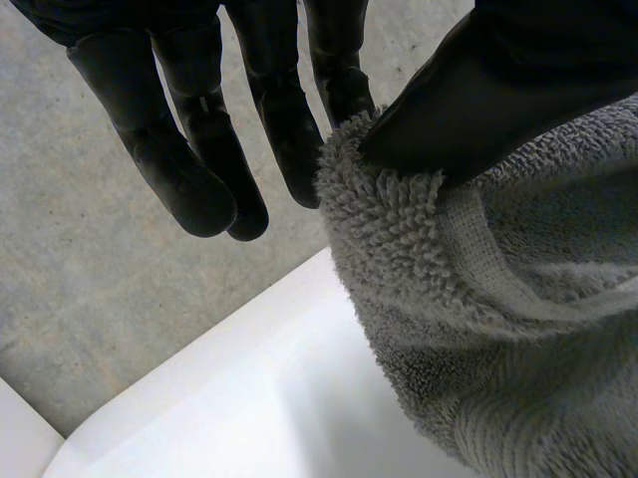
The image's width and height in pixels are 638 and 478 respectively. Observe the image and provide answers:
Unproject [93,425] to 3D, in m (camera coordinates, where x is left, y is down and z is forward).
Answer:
(0.280, 0.227, 0.478)

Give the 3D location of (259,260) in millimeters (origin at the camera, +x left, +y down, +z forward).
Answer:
(85, 26, 553)

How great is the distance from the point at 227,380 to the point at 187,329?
210mm

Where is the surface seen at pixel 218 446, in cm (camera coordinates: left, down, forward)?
(7.0, 14.2, 26.9)

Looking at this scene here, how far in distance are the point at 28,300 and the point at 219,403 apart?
336mm

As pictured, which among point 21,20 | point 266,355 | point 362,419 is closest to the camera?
point 362,419

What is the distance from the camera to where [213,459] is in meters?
0.26

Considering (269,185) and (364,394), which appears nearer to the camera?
(364,394)

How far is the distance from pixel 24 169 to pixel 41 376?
0.27 metres

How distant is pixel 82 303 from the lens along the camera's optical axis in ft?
1.66

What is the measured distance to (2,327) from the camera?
489mm

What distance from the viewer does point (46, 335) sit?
502 millimetres

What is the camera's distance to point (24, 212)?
47.6 centimetres

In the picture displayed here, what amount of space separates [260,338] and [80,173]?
313 mm

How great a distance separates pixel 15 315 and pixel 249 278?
0.30m

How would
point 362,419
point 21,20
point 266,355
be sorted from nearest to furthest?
point 362,419, point 266,355, point 21,20

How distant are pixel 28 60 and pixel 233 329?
1.312 ft

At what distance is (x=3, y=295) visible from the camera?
484 millimetres

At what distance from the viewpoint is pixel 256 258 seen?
552 millimetres

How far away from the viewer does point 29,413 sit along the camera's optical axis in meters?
0.49

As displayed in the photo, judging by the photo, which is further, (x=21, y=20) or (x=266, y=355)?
(x=21, y=20)

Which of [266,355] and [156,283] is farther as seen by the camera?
[156,283]

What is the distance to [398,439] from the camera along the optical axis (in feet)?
0.60
